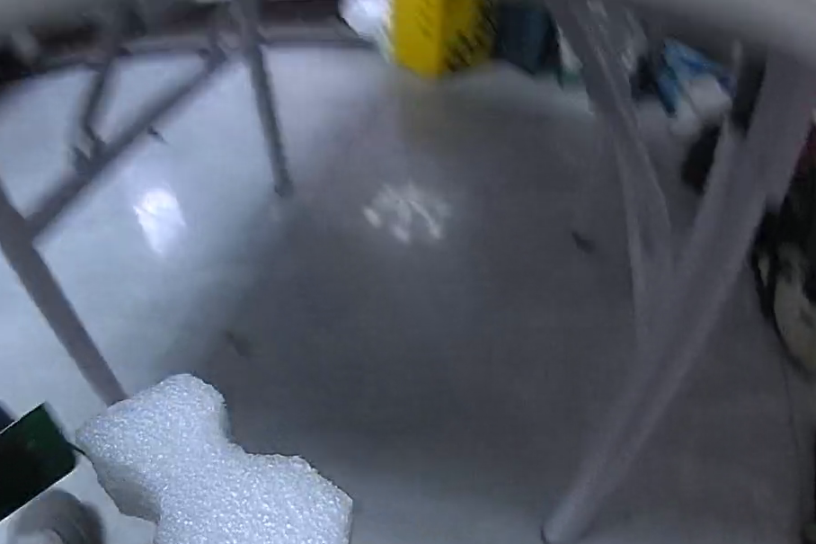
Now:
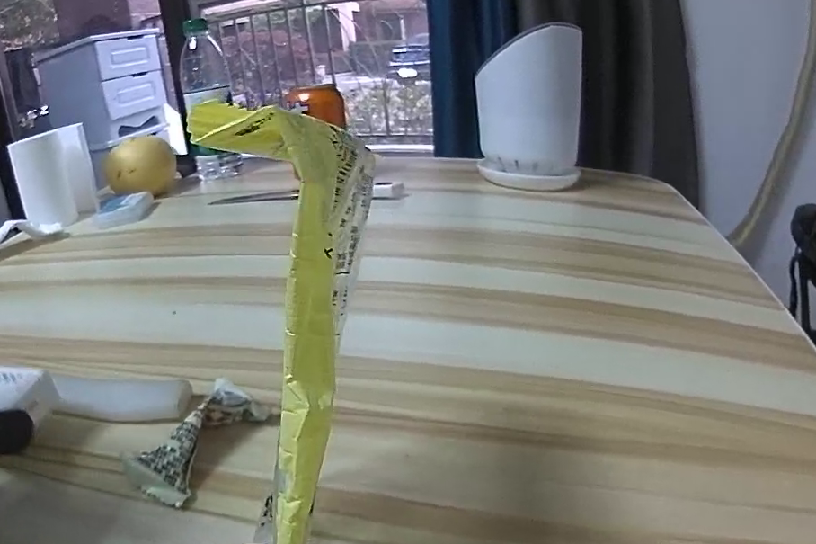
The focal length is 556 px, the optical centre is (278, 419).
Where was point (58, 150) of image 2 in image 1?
out of view
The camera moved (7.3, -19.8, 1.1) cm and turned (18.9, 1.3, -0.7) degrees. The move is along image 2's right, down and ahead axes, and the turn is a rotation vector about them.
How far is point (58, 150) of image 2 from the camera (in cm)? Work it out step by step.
Match in image 1: out of view, so can't triangulate
Estimated depth ≈ 55.0 cm
